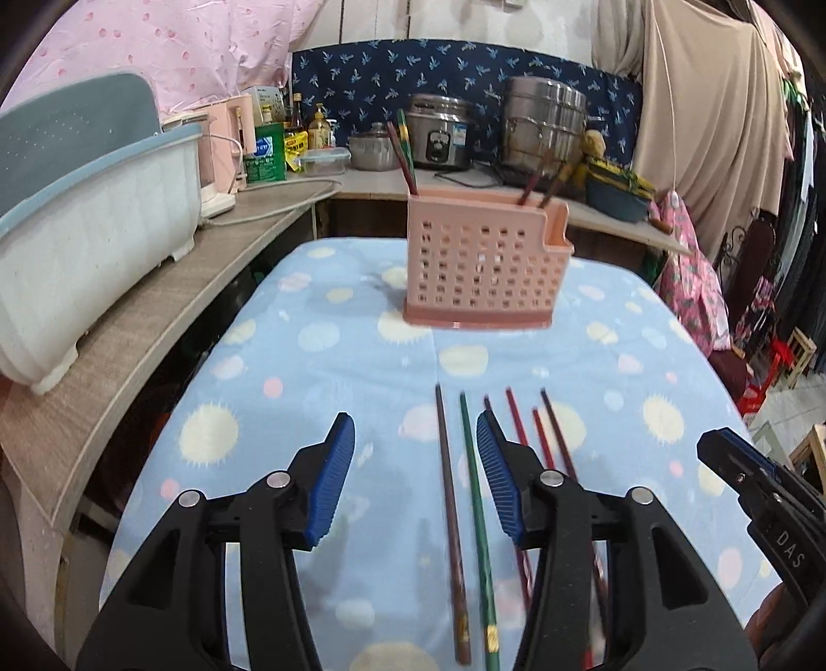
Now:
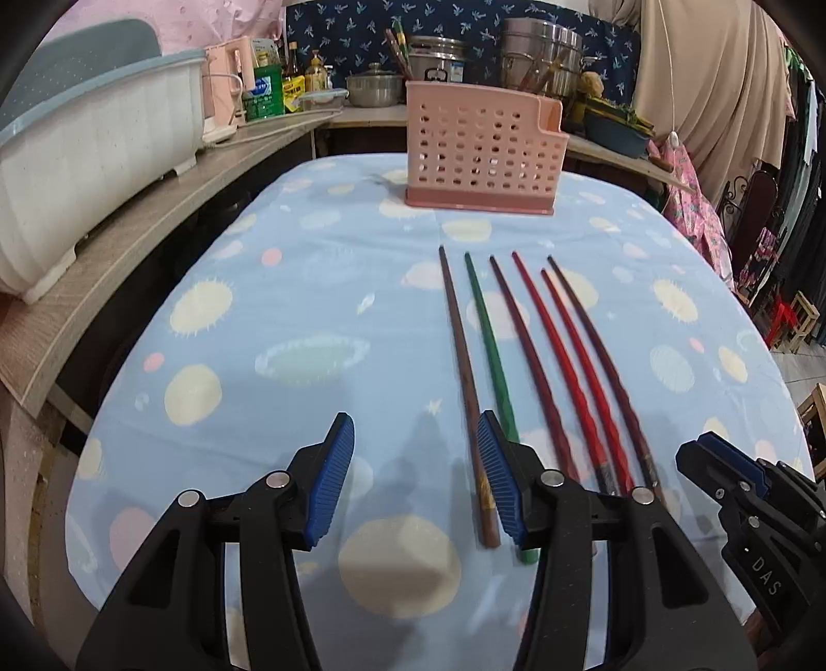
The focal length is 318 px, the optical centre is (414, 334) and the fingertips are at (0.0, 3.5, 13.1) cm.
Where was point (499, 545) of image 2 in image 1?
[471, 662]
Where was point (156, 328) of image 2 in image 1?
[166, 450]
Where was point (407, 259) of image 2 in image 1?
[404, 401]
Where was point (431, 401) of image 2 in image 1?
[421, 558]
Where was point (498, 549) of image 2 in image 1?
[471, 665]
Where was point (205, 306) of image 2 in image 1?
[213, 436]
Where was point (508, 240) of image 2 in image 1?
[504, 371]
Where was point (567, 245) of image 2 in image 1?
[561, 372]
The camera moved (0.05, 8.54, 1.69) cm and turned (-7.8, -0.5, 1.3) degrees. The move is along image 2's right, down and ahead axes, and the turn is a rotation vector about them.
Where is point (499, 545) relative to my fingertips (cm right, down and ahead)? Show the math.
Same point in image 1: (471, 662)
Lens distortion: too large to triangulate
Depth by eye ~ 12.0 cm
Right of the camera ~ 4.0 cm
Down from the camera ~ 9.8 cm
From the fingertips = (right, down, depth) - fingertips = (4.0, 9.8, 12.0) - (0.0, 3.5, 13.1) = (4.0, 6.3, -1.1) cm
Would the fingertips close on that exact spot? no
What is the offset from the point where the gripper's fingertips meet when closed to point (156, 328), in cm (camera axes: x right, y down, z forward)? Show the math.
Same point in image 1: (166, 450)
Lens distortion: too large to triangulate
Depth by eye ~ 20.6 cm
Right of the camera ~ -22.1 cm
Down from the camera ~ -0.6 cm
From the fingertips = (right, down, depth) - fingertips = (-22.1, -0.6, 20.6) - (0.0, 3.5, 13.1) = (-22.1, -4.1, 7.5) cm
Would the fingertips close on that exact spot? no
